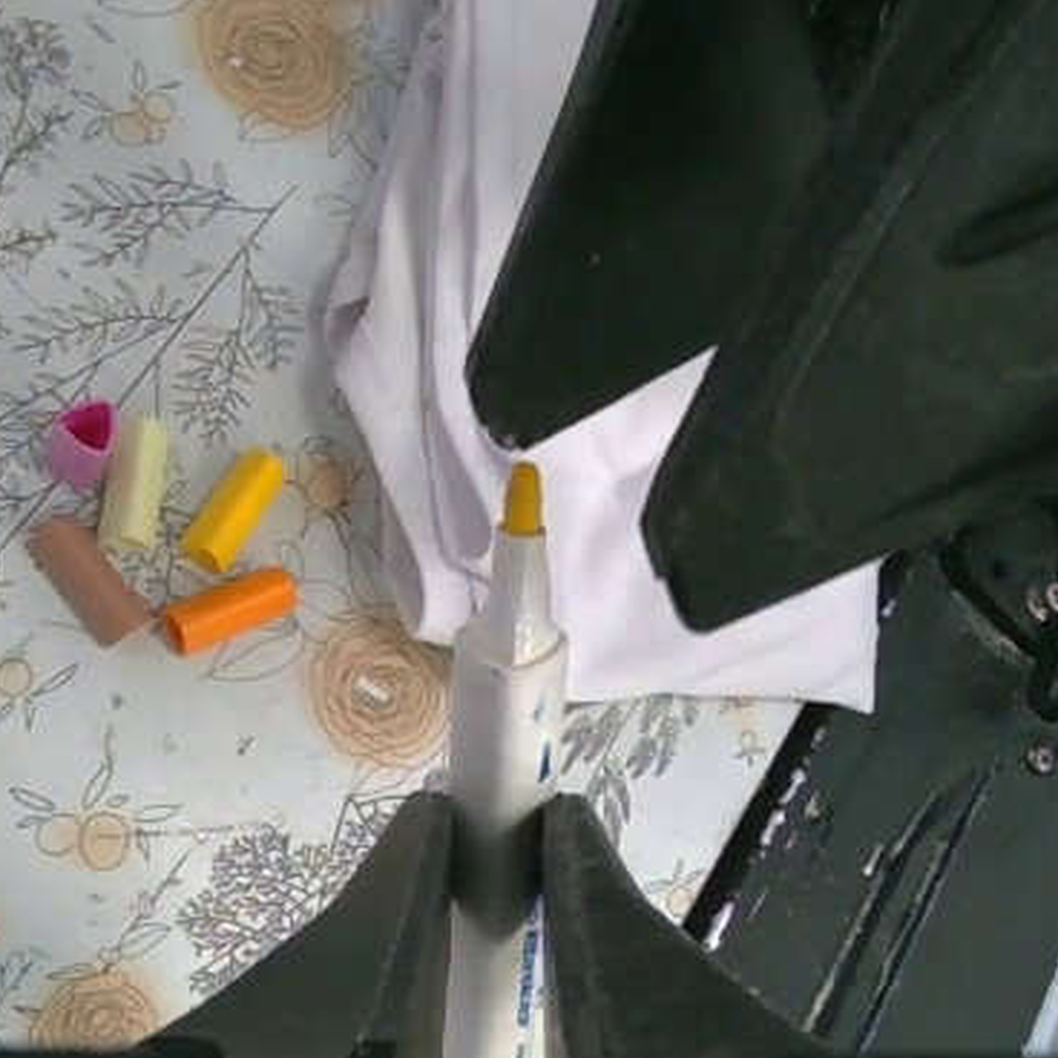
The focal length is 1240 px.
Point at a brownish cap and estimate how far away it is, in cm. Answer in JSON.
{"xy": [110, 605], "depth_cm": 28.2}
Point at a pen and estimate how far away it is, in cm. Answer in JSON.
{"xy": [507, 648], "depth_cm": 13.1}
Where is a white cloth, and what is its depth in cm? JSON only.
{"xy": [498, 44], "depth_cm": 32.0}
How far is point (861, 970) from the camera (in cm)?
36.9
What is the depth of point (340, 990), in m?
0.085
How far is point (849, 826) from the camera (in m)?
0.375
